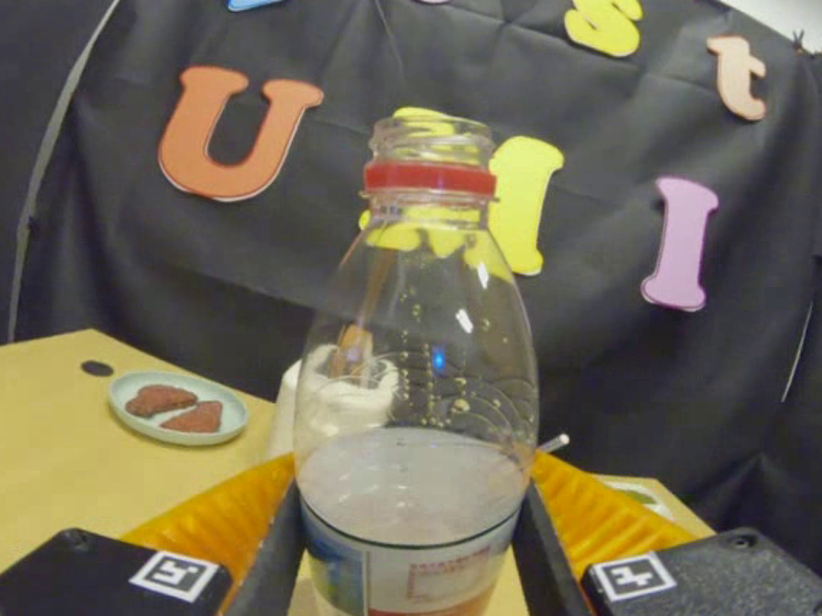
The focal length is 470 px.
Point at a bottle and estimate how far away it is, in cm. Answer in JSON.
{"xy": [418, 362], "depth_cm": 9.7}
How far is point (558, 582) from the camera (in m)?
0.07
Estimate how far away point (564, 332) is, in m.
0.83
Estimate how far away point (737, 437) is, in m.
0.84
